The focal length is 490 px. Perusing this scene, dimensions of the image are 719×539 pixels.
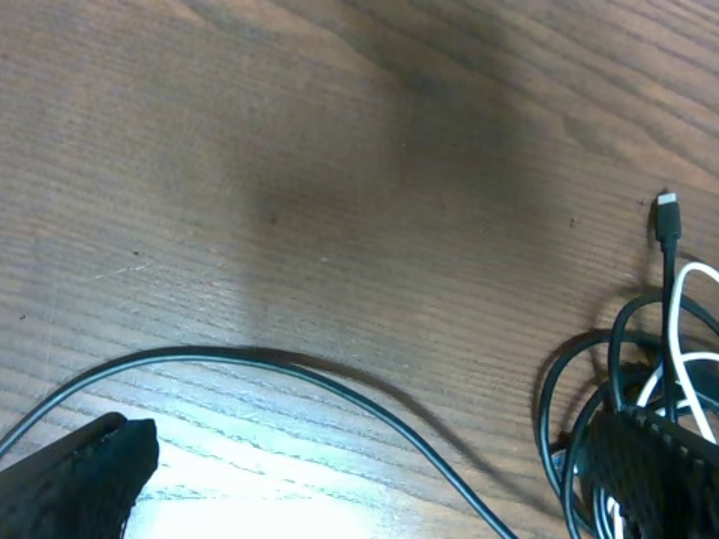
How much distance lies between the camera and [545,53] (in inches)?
8.90

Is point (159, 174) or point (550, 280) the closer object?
point (159, 174)

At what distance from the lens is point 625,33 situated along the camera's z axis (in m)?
0.232

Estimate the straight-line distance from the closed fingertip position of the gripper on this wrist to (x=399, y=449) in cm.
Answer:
12.4

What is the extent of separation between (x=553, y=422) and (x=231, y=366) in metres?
0.146

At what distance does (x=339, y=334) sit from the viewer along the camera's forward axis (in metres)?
0.208

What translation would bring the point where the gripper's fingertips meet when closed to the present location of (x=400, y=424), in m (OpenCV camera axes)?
(0.016, 0.032, 0.112)

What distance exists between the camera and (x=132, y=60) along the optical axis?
0.201m

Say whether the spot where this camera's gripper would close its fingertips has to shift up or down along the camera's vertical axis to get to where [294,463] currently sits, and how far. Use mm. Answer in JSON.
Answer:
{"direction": "down", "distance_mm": 47}

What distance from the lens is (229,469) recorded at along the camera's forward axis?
0.657 feet

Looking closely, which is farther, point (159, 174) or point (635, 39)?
point (635, 39)

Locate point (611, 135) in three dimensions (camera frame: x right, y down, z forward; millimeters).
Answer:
(121, -65, 229)

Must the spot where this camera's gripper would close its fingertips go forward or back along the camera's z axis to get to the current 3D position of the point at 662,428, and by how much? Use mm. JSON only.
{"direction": "back", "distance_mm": 19}

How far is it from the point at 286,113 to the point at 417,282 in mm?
92

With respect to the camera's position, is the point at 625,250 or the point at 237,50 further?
the point at 625,250

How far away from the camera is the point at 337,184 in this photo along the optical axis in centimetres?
21.0

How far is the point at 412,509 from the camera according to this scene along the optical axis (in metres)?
0.210

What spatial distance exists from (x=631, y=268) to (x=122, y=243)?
0.228 meters

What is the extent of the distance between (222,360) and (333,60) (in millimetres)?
136

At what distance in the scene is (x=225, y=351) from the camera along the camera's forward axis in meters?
0.202

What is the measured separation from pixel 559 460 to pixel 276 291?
0.491 feet

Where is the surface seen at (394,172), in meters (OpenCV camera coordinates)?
(0.016, -0.042, 0.214)

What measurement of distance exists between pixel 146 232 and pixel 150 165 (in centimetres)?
2.8

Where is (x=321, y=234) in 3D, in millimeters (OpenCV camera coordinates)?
(-16, -15, 209)

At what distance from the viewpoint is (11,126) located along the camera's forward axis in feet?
0.636
